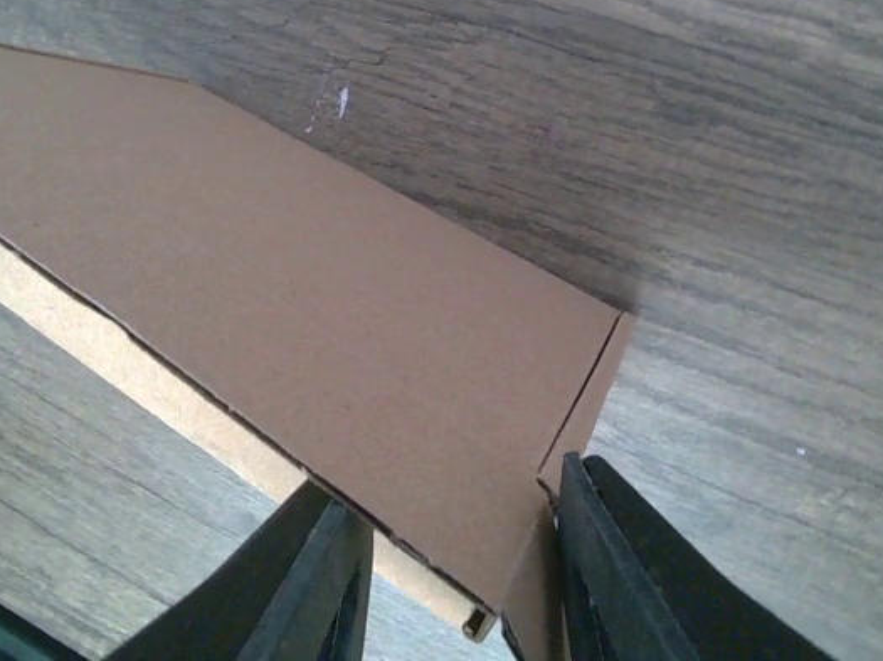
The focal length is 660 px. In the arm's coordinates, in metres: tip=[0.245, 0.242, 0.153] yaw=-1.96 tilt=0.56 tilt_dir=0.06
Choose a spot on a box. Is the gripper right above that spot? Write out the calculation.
Box: pixel (310, 323)
Spot straight below the gripper: (465, 494)
Gap right in the picture ≈ -0.031 m
Gap up in the picture ≈ 0.024 m
Picture right, in the arm's axes = (cos(yaw), sin(yaw)) = (cos(-1.96), sin(-1.96)) = (-0.379, -0.925)
Picture up, in the arm's axes = (-sin(yaw), cos(yaw)) = (0.925, -0.379)
Move = gap right × picture right + gap up × picture up = -0.031 × (-0.379, -0.925) + 0.024 × (0.925, -0.379) = (0.034, 0.020) m
Target = tip + move = (0.245, 0.242) + (0.034, 0.020) = (0.279, 0.262) m
Distance to move = √(0.034² + 0.020²) = 0.039 m
Lined up (within 0.02 m)? 0.039 ≥ 0.02, so no
